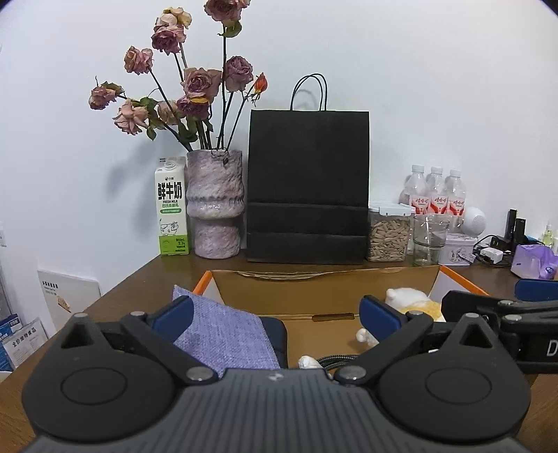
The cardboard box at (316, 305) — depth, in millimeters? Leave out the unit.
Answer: 338
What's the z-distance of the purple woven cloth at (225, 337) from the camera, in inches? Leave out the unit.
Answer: 8.3
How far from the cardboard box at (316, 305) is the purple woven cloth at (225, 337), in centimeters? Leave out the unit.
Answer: 16.0
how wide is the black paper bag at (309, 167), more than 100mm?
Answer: yes
